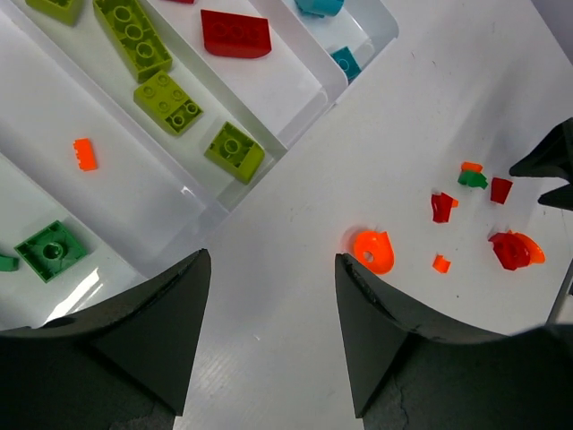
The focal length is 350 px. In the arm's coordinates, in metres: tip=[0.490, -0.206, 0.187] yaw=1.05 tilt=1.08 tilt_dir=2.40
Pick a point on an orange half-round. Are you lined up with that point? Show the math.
Orange half-round: at (372, 246)
Going straight down, the gripper lands at: (204, 264)
Offset right in the image ≈ 0.170 m
Offset up in the image ≈ 0.021 m
Image right, in the arm's axes = (cos(yaw), sin(yaw)) = (cos(1.05), sin(1.05)) = (0.498, 0.867)
Image up, in the arm's axes = (-sin(yaw), cos(yaw)) = (-0.867, 0.498)
Move = offset right × image right + offset up × image up = 0.170 × (0.498, 0.867) + 0.021 × (-0.867, 0.498) = (0.066, 0.158) m
Goal = tip + move = (0.490, -0.206) + (0.066, 0.158) = (0.556, -0.048) m
Distance to move = √(0.066² + 0.158²) = 0.171 m
Lined up (within 0.02 m)? 0.171 ≥ 0.02, so no
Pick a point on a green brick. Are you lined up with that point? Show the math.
Green brick: at (126, 24)
Going straight down, the gripper lands at: (204, 264)
Offset right in the image ≈ -0.076 m
Offset up in the image ≈ 0.191 m
Image right, in the arm's axes = (cos(yaw), sin(yaw)) = (cos(1.05), sin(1.05)) = (0.498, 0.867)
Image up, in the arm's axes = (-sin(yaw), cos(yaw)) = (-0.867, 0.498)
Move = offset right × image right + offset up × image up = -0.076 × (0.498, 0.867) + 0.191 × (-0.867, 0.498) = (-0.203, 0.029) m
Goal = tip + move = (0.490, -0.206) + (-0.203, 0.029) = (0.287, -0.177) m
Distance to move = √((-0.203)² + 0.029²) = 0.205 m
Lined up (within 0.02 m)? 0.205 ≥ 0.02, so no
